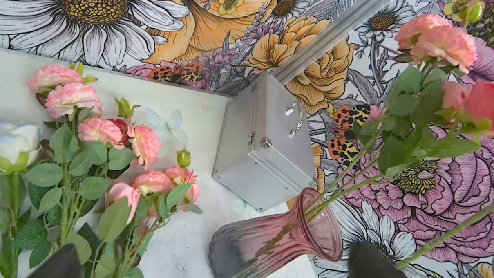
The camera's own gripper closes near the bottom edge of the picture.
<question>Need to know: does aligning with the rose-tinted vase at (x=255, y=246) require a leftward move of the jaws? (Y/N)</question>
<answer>N</answer>
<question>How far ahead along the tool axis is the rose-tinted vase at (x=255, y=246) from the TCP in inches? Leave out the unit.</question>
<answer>9.6</answer>
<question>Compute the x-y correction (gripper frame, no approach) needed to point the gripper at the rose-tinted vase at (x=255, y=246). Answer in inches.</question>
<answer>right by 2.4, down by 12.3</answer>
